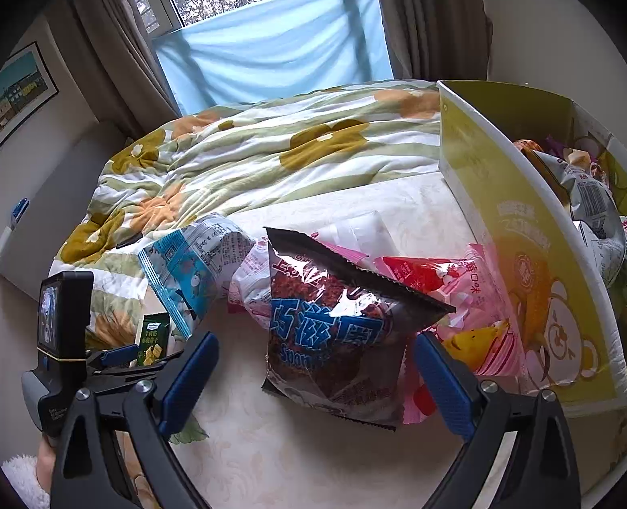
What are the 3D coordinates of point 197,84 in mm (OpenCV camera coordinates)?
(-678, -1012, 1080)

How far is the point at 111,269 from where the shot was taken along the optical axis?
595 mm

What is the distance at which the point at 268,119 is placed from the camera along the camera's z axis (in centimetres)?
84.9

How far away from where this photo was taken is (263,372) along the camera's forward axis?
0.630ft

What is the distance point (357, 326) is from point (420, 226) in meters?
0.168

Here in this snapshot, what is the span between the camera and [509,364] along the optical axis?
0.376ft

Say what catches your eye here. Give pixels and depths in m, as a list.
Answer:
- dark chocolate snack bag [333,324]: 0.115 m
- yellow box [527,248]: 0.115 m
- quilt [253,160]: 0.737 m

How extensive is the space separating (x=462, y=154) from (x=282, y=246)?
0.612 ft

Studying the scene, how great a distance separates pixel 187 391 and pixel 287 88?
58.71 inches

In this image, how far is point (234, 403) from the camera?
18.0cm

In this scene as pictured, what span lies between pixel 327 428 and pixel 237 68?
1544 mm

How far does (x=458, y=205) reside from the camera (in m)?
0.242

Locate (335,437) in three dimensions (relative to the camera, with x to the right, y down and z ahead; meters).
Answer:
(0.017, 0.138, 0.149)

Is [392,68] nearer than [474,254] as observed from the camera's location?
No

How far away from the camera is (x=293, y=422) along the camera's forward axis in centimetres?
16.2

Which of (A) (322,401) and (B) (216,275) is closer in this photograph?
(A) (322,401)

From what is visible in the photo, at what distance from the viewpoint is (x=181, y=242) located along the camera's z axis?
20.5 cm

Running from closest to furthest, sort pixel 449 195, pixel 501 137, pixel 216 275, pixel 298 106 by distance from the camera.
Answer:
pixel 501 137 < pixel 216 275 < pixel 449 195 < pixel 298 106
